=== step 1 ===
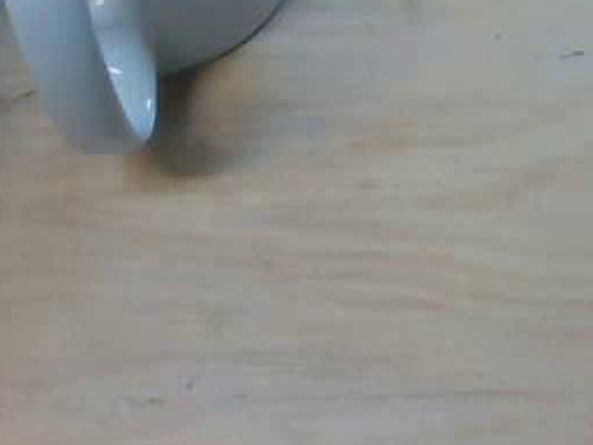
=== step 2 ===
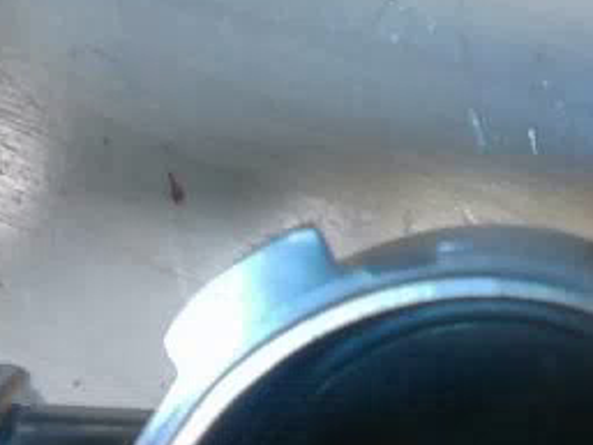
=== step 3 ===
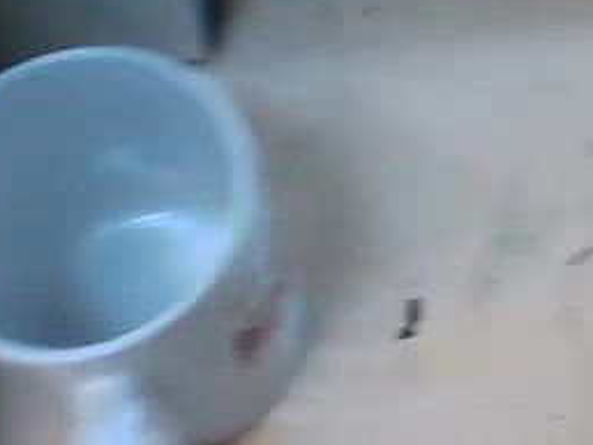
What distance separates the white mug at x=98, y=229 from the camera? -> 16.4 inches
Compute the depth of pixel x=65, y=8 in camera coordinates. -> 17.2 inches
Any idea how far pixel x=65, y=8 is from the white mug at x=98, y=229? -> 2.8 inches
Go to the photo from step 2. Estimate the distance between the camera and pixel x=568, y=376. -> 4.6 inches
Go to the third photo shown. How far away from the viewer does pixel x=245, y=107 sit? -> 18.1 inches
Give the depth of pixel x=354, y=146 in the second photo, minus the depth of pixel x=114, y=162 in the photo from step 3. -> -5.3 inches
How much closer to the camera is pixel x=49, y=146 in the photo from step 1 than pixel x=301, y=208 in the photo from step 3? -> 3.1 inches
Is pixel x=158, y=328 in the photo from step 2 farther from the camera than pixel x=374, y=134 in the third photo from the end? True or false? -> false
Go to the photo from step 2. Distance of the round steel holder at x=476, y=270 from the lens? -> 4.1 inches
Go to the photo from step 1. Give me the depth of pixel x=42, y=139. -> 14.3 inches
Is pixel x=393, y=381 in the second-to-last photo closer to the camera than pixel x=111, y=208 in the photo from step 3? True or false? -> true
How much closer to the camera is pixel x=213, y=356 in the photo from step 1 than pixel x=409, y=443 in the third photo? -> 3.4 inches
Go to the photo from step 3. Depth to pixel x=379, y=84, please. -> 18.0 inches
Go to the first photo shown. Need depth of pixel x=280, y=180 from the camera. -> 13.6 inches
